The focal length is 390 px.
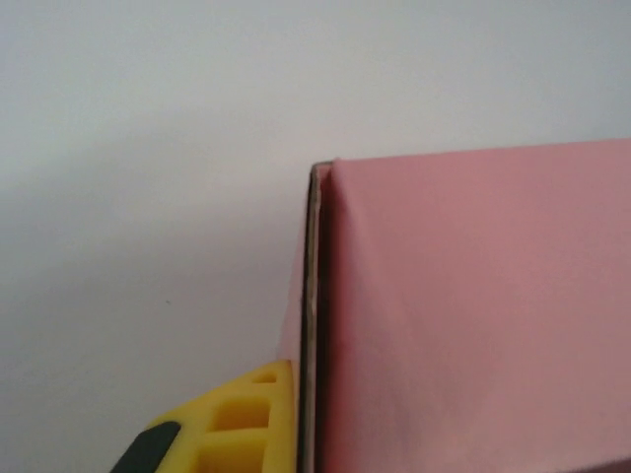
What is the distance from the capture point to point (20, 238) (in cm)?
13.6

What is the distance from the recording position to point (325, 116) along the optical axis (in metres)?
0.203

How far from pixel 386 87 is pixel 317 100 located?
4.8 cm

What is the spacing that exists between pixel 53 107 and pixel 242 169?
3.44 inches

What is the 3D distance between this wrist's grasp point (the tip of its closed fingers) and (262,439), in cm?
3.6

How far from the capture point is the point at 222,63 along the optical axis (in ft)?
0.682

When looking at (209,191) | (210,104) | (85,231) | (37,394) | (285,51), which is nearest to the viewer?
(37,394)

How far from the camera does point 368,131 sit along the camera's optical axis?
8.01 inches

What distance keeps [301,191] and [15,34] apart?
160 mm

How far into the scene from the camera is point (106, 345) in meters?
0.124

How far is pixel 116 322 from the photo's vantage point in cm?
12.8

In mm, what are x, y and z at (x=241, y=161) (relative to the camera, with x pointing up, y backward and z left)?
(34, -175, 32)

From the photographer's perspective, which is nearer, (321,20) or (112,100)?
(112,100)

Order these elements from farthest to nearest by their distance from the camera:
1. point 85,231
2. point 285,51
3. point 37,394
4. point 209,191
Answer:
point 285,51
point 209,191
point 85,231
point 37,394

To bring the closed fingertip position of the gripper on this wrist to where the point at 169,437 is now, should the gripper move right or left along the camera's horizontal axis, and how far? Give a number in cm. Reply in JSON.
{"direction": "left", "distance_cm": 2.4}

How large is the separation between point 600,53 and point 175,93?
33.6cm

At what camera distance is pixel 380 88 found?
8.88 inches

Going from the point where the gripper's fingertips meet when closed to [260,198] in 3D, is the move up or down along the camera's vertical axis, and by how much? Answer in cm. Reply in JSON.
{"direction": "up", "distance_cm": 5.1}

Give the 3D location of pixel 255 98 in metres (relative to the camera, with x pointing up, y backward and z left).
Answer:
(0.071, -0.199, 0.029)

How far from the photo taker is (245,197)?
0.165 m

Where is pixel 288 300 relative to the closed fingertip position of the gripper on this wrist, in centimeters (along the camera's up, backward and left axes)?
(1.1, -5.1, 1.1)

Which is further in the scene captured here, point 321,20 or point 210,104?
point 321,20

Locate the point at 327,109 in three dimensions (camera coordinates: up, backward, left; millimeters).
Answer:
(68, -206, -8)

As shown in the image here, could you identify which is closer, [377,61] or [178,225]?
[178,225]

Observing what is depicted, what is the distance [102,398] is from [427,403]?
99 mm

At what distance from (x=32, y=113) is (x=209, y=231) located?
95 millimetres

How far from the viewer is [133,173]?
16.0 centimetres
